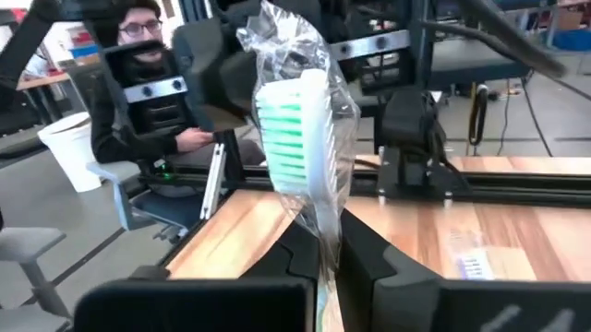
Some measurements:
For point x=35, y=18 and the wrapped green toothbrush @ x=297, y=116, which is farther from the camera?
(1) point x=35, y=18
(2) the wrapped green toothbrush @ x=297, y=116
(1)
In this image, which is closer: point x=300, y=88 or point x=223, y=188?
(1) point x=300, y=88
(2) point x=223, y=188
(1)
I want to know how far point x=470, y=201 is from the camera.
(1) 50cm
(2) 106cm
(1)
